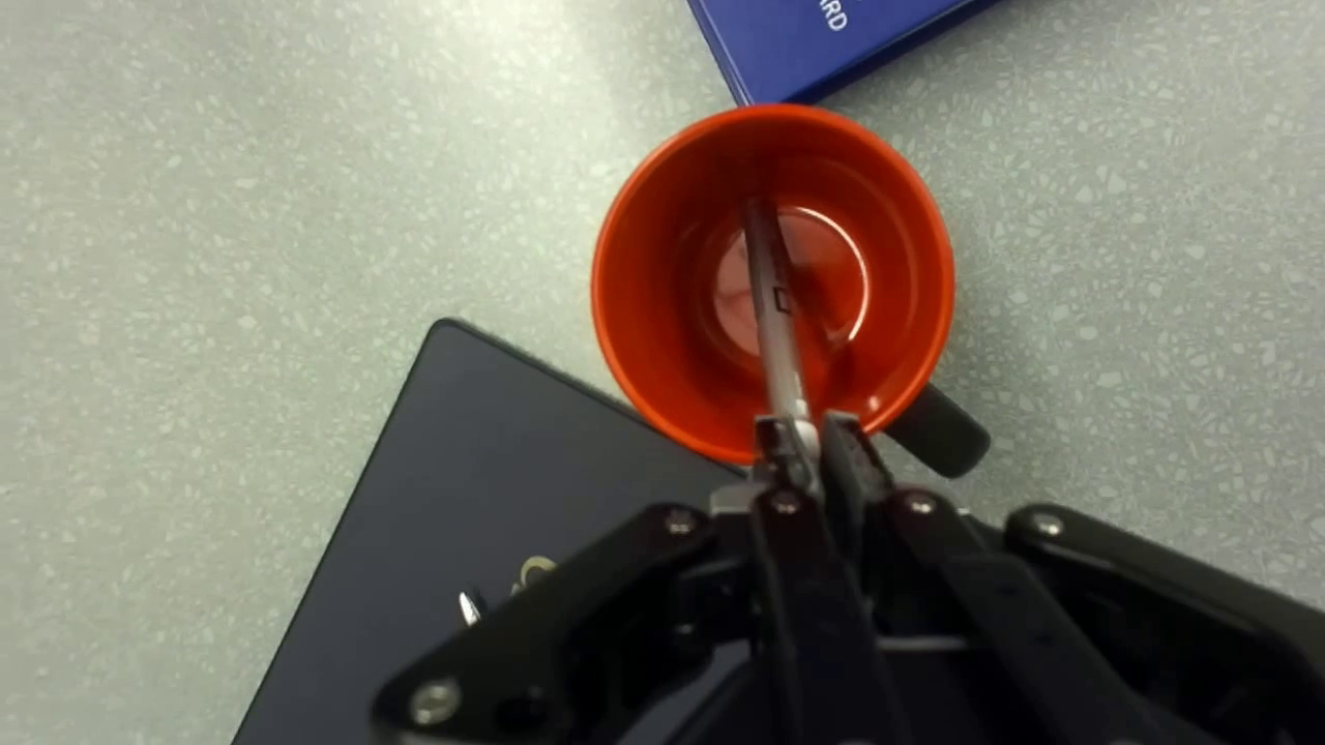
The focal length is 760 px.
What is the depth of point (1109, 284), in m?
0.245
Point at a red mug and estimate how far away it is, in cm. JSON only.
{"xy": [647, 341], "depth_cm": 21.6}
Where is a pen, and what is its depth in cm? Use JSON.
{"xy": [771, 299], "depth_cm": 20.2}
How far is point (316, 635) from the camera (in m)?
0.301
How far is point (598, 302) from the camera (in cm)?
19.3
